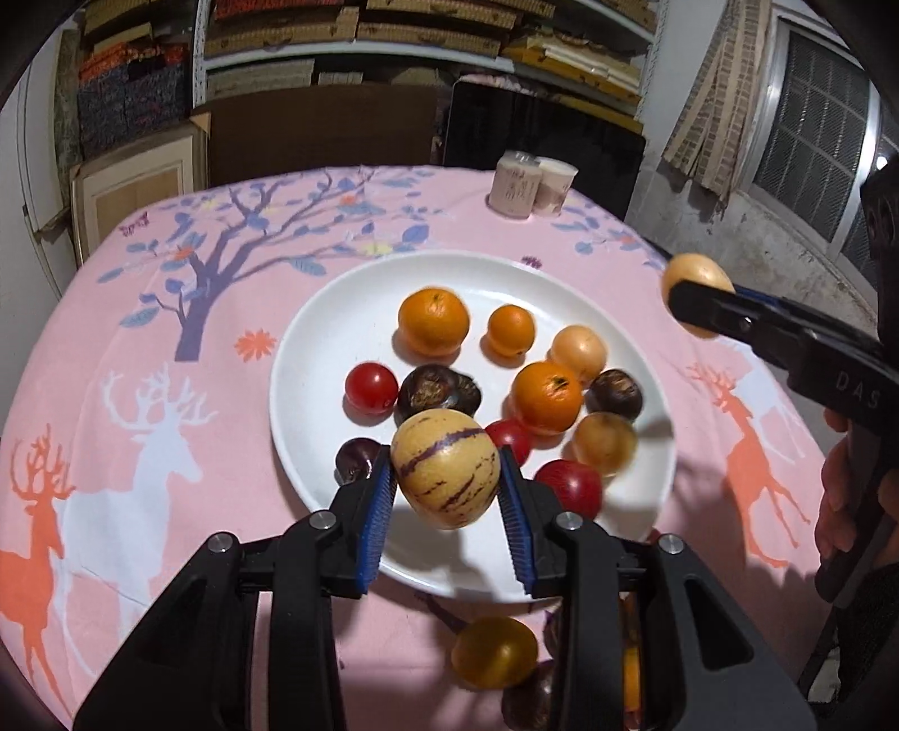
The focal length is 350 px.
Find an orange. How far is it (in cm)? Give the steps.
Pixel: (435, 321)
Opposite edges: (415, 292), (454, 351)
Size in the image = √((454 - 415)² + (351 - 292)²) = 71 px
Real size ≈ 4.5 cm
Distance from the camera = focal length · real size / size in the image = 350 · 4.5 / 71 = 22.2 cm
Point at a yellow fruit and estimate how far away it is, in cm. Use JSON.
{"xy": [444, 460], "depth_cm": 9.5}
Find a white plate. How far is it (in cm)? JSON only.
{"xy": [348, 326], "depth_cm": 22.9}
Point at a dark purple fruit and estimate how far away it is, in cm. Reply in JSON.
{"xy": [354, 460], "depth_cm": 15.0}
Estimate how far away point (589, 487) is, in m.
0.150
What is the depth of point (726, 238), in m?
1.043
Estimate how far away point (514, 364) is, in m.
0.248
